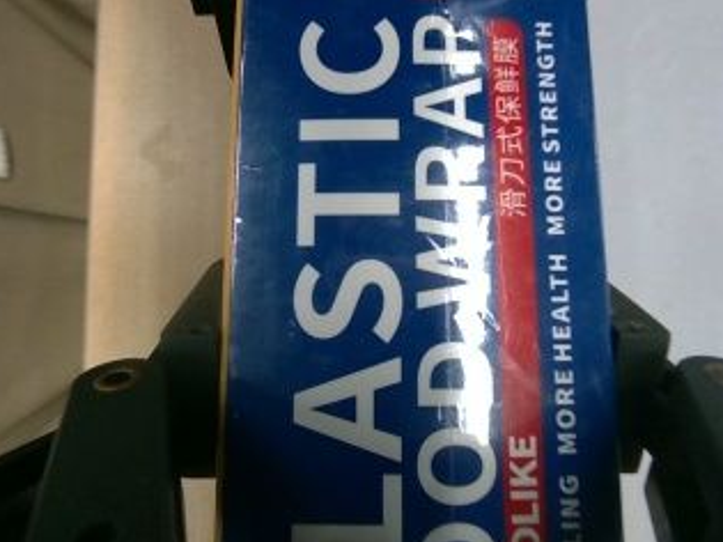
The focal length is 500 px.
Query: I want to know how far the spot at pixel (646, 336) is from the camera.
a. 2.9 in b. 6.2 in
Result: a. 2.9 in
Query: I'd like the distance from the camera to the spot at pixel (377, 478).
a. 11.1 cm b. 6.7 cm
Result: b. 6.7 cm
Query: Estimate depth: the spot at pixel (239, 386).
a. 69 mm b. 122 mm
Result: a. 69 mm
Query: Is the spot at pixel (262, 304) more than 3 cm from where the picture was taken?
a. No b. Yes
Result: b. Yes
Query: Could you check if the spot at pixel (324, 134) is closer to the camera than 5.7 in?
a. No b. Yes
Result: b. Yes
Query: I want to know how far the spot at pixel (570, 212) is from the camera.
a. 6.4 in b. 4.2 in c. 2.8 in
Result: c. 2.8 in
